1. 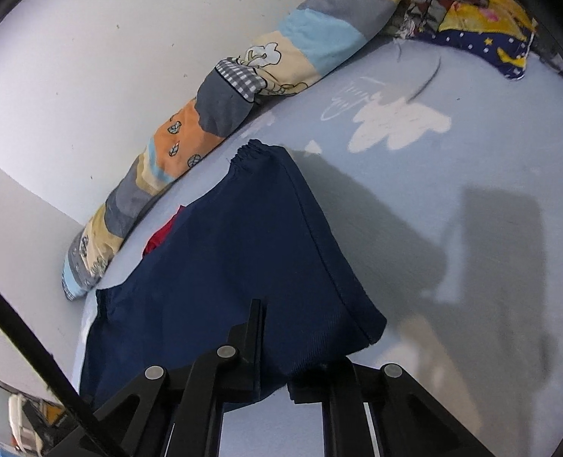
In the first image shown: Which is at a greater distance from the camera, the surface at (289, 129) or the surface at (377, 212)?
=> the surface at (289, 129)
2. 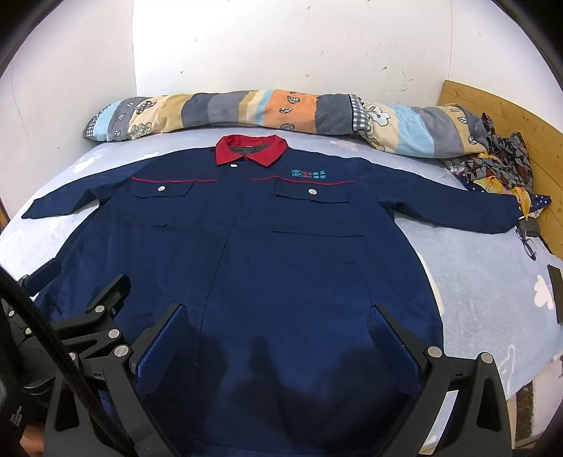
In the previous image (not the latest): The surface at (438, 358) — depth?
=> roughly 10.9 cm
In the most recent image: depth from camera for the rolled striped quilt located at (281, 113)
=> roughly 62.1 cm
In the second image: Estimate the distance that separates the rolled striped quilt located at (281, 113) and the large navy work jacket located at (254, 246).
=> roughly 56.3 cm
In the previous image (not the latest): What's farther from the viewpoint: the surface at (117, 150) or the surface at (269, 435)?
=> the surface at (117, 150)
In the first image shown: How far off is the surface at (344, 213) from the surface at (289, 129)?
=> roughly 23.0 cm
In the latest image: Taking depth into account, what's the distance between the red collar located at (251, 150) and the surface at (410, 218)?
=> roughly 39.3 cm
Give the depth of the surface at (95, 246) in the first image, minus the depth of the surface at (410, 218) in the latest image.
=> 33.4 cm
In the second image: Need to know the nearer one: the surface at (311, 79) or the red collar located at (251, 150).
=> the red collar located at (251, 150)
